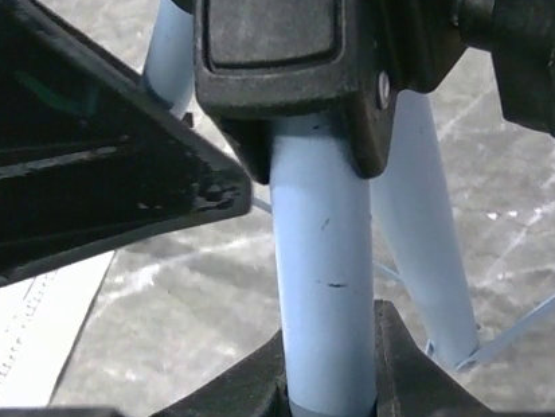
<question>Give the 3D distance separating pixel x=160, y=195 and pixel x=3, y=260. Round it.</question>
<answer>about 0.04 meters</answer>
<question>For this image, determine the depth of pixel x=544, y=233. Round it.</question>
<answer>about 0.29 meters</answer>
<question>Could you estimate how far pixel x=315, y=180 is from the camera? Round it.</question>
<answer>about 0.08 meters</answer>
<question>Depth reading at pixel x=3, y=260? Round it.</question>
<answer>about 0.14 meters</answer>
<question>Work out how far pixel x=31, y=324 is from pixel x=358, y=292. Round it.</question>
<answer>about 0.34 meters</answer>
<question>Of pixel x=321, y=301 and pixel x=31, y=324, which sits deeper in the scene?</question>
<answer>pixel x=31, y=324</answer>
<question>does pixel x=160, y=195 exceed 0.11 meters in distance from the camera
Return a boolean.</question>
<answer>true</answer>
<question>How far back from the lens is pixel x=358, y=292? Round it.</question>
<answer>about 0.08 meters</answer>
